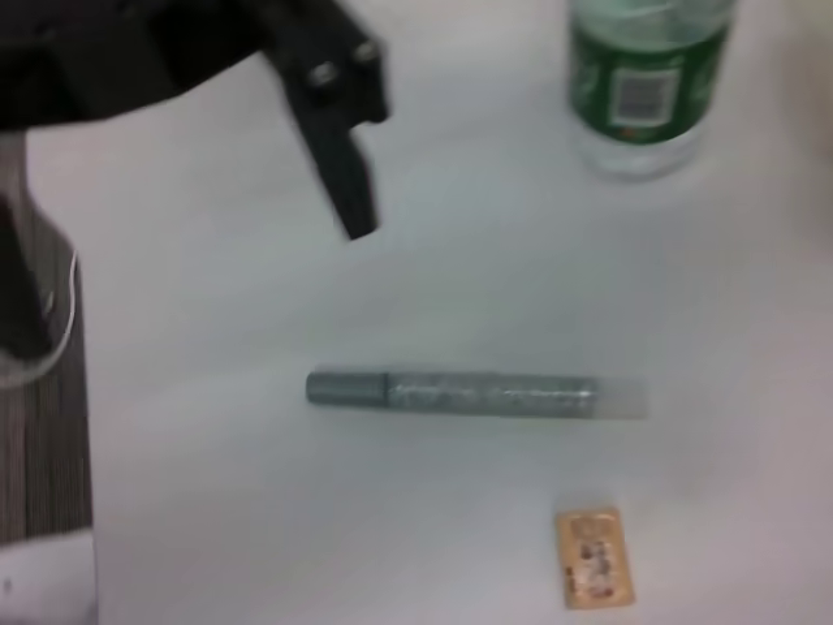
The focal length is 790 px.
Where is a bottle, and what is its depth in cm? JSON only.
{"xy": [643, 55], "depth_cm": 27.2}
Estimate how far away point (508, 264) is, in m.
0.331
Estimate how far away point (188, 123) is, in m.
0.383
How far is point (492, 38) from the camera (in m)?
0.385
